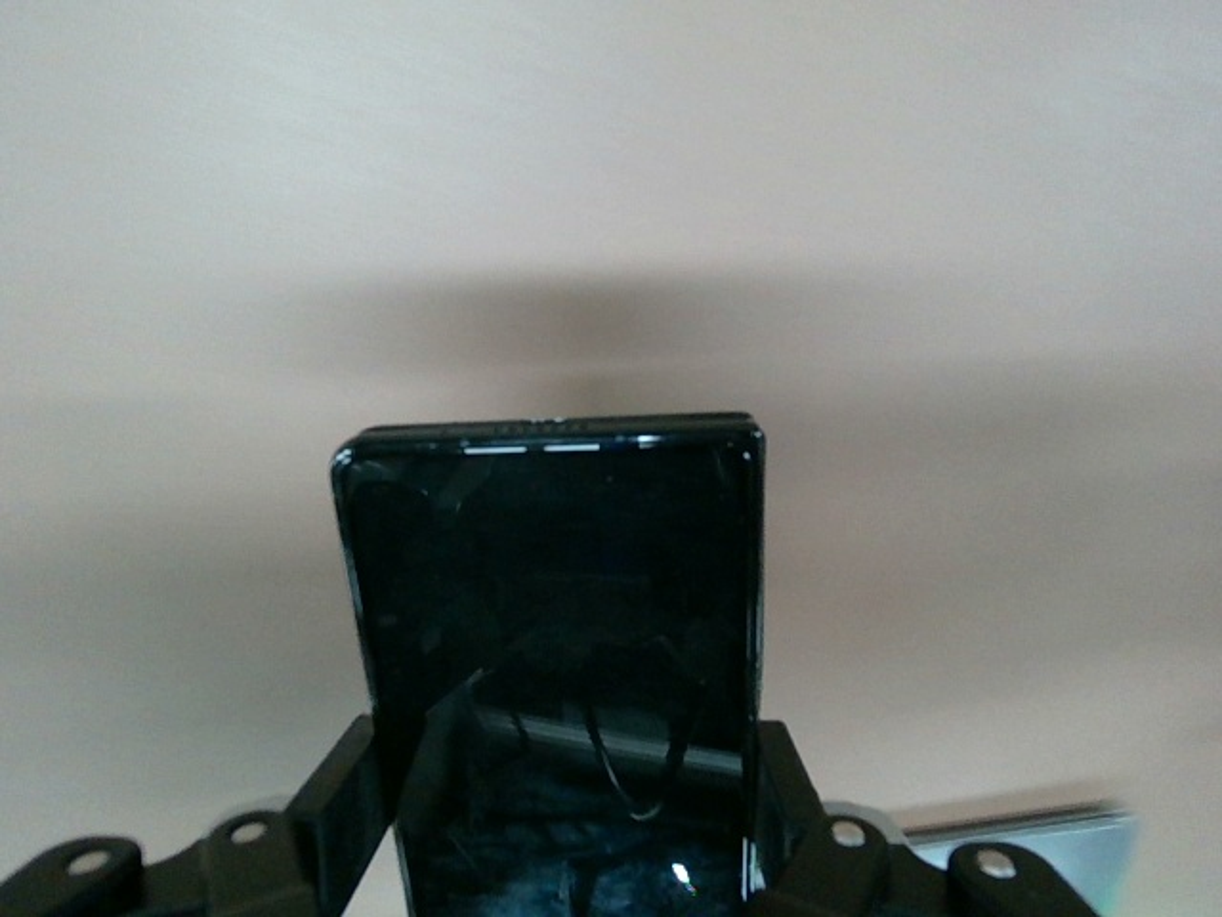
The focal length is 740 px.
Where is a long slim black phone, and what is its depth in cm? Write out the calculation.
Position in the image: (554, 574)
Opposite edges: (367, 665), (758, 665)
Apparent size = 758 − 367 = 391 px
True size ≈ 7.4 cm
Distance = focal length × true size ÷ apparent size = 740 × 7.4 ÷ 391 = 14.0 cm
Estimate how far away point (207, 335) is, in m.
0.252
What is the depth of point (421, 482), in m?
0.130
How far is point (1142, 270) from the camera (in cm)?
29.0
